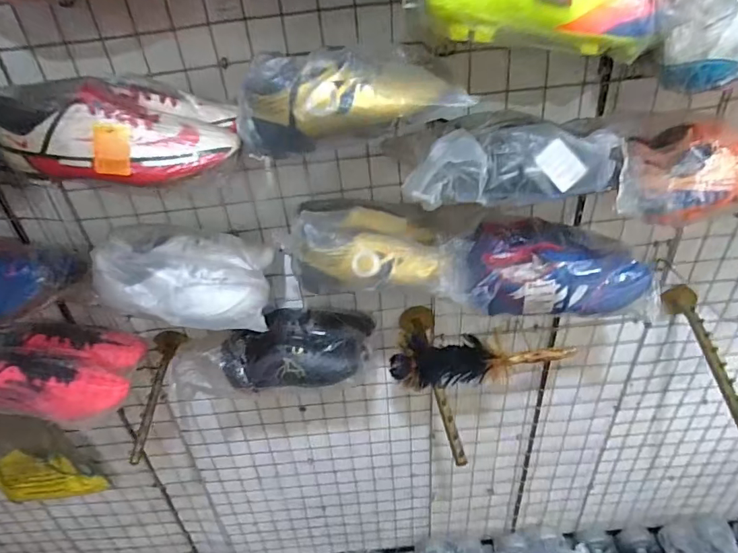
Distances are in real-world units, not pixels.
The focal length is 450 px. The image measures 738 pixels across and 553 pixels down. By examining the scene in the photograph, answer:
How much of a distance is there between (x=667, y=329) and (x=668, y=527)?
2.471 ft

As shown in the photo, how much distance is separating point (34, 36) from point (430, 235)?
1.979 ft

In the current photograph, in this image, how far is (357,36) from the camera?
61.6 cm

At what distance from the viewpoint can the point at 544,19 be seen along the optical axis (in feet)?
1.430

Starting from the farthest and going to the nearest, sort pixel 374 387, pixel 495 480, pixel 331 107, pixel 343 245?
pixel 495 480, pixel 374 387, pixel 343 245, pixel 331 107

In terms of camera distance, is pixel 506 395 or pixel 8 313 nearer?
pixel 8 313

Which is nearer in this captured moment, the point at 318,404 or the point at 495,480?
the point at 318,404

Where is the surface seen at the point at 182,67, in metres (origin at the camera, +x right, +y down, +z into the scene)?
(-0.263, -0.294, 0.620)

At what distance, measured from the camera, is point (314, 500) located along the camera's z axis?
125.6 centimetres

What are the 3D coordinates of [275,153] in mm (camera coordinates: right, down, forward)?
(-114, -150, 538)

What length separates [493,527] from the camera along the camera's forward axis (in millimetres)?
1362

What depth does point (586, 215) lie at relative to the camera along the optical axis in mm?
794

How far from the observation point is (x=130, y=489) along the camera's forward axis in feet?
3.864

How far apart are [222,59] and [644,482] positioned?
4.914 ft

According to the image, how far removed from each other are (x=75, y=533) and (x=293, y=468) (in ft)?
2.355

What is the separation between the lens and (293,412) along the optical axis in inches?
41.15

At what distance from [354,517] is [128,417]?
27.93 inches

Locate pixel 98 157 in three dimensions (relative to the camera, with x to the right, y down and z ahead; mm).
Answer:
(-300, -132, 485)

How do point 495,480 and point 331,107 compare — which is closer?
point 331,107

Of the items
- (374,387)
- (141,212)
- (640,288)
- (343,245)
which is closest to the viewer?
(343,245)

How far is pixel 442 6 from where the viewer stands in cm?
43.5

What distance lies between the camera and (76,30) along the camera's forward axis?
0.583m

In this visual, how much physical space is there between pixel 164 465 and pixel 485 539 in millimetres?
960
